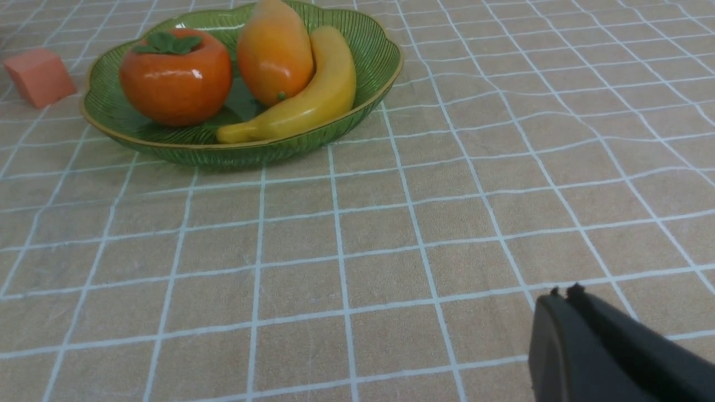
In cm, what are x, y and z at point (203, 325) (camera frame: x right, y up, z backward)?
(-8.6, -6.0, -26.4)

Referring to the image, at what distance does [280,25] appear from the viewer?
403 millimetres

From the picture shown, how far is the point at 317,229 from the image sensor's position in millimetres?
312

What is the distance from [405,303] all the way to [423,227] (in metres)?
0.059

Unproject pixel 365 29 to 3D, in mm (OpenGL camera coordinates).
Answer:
(-2, 162, -455)

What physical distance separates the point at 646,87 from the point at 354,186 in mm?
263

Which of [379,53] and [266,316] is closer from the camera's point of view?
[266,316]

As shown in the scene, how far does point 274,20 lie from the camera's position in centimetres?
40.8

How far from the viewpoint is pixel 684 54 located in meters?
0.458

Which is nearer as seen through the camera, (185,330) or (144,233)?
(185,330)

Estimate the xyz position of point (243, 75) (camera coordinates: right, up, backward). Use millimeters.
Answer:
(-99, 106, -401)

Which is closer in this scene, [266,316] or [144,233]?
[266,316]

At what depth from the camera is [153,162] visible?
37.5 cm

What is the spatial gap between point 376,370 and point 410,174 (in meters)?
0.151

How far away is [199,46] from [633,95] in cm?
34.3

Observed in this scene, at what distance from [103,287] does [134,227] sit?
48mm

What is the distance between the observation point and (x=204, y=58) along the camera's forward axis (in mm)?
376

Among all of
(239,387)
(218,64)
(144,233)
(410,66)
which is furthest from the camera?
(410,66)

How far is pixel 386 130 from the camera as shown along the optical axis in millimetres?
390

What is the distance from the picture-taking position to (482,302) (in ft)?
0.869

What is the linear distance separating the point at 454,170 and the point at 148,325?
0.697 feet

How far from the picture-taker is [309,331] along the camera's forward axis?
0.257 metres

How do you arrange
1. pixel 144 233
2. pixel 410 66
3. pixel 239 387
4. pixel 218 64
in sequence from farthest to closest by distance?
pixel 410 66 > pixel 218 64 > pixel 144 233 > pixel 239 387
